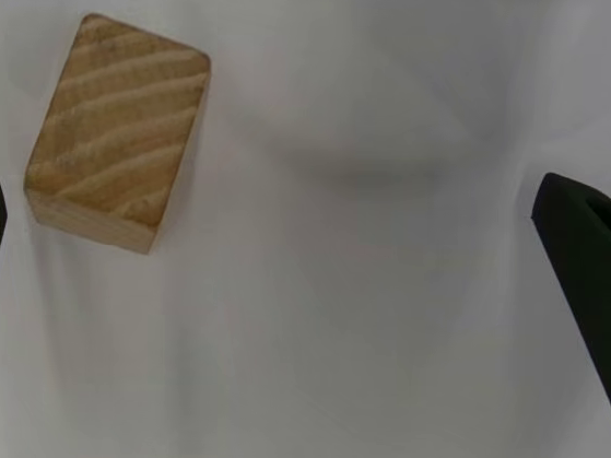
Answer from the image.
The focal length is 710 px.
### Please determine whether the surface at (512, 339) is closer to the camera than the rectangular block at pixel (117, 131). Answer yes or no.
No.

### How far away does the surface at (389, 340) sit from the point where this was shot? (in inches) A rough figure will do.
Looks like 7 inches.

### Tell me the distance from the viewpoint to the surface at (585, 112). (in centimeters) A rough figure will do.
14 centimeters or so.

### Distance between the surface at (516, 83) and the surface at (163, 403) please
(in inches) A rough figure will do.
It comes to 5 inches.

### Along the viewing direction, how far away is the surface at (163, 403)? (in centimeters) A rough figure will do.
I'd estimate 18 centimeters.

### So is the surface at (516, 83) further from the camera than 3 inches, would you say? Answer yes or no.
Yes.

